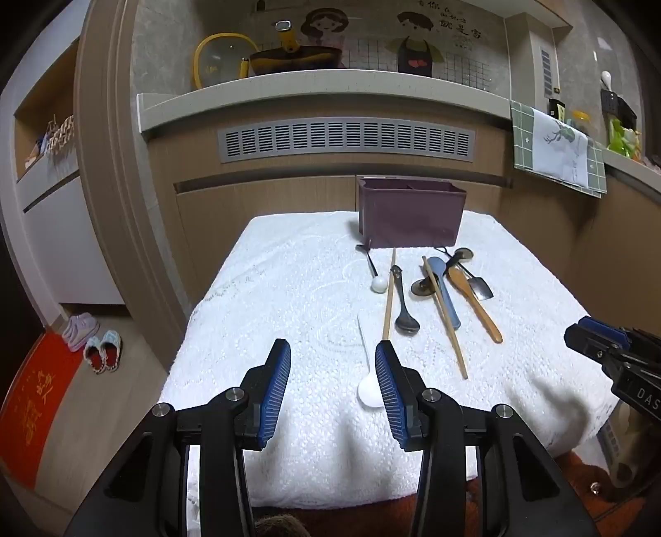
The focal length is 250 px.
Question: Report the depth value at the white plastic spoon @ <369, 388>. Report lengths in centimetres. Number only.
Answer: 21

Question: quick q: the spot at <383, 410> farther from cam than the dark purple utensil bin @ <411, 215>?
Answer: no

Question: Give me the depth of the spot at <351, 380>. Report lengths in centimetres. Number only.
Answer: 22

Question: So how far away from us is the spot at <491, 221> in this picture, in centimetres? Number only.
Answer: 53

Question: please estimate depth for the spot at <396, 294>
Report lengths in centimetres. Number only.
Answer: 33

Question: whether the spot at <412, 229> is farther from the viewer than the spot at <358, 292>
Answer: yes

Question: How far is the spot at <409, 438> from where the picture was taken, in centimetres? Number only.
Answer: 6

